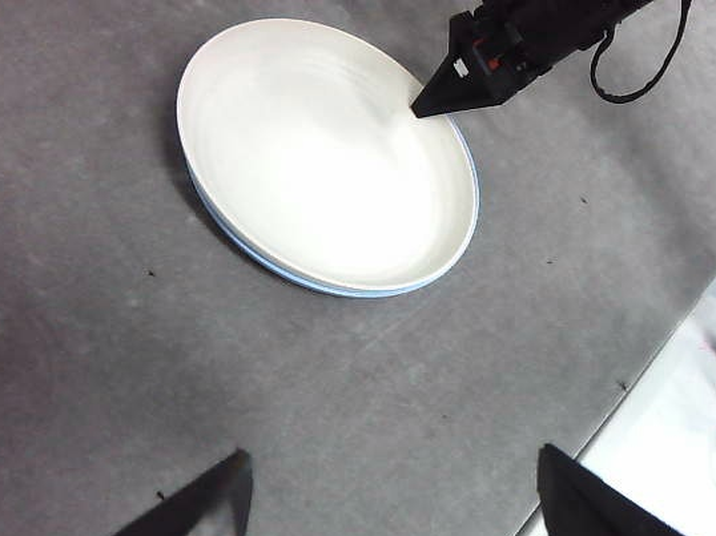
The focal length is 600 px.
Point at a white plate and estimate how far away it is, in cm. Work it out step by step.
Position in the image: (348, 193)
Opposite edges: (207, 42), (440, 275)
Apparent size = √((440 − 207)² + (275 − 42)²) = 330 px
Actual size ≈ 20.6 cm
Depth = focal length × actual size ÷ apparent size = 600 × 20.6 ÷ 330 = 37.5 cm
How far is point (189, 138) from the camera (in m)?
0.36
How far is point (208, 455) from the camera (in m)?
0.32
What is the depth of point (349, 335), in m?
0.38
